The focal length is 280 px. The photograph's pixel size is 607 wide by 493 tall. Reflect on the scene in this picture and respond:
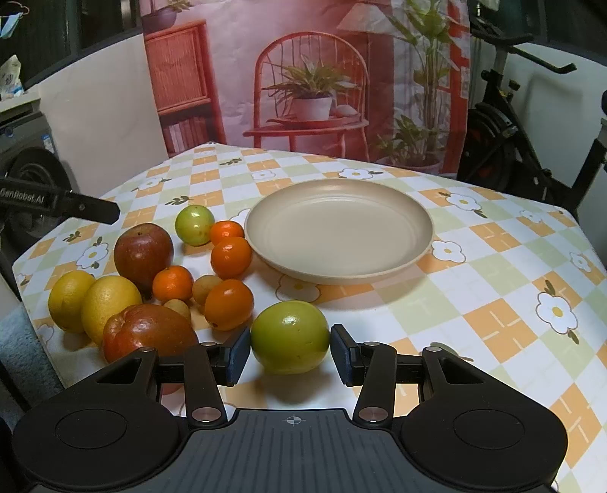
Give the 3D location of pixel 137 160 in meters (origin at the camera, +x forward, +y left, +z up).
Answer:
(1.102, 0.706, 0.481)

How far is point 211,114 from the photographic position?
82.1cm

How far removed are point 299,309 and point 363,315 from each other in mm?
96

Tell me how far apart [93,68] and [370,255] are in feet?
4.515

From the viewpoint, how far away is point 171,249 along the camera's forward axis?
25.4cm

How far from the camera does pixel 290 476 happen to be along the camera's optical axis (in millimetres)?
41

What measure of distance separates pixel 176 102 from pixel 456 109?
3.628 feet

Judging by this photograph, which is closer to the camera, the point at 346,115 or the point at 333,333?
the point at 333,333

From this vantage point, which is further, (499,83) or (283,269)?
(499,83)

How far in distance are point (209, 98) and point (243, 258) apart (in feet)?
2.591

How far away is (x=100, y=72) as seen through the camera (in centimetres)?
80.6

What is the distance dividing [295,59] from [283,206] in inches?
28.96

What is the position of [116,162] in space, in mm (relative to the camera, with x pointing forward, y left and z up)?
(1082, 817, 480)

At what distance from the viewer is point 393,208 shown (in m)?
0.320

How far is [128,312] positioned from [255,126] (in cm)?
88.6

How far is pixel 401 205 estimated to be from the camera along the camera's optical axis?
313 millimetres

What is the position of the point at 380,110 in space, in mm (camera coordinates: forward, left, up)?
(918, -338, 582)

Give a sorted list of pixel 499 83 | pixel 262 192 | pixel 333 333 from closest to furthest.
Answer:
1. pixel 333 333
2. pixel 262 192
3. pixel 499 83

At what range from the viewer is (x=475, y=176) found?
1.104 meters

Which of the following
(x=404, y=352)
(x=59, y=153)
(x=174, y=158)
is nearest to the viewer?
(x=404, y=352)

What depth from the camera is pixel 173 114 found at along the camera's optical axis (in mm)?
787

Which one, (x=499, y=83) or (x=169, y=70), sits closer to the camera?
(x=169, y=70)

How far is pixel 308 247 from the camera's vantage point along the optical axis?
0.285 meters
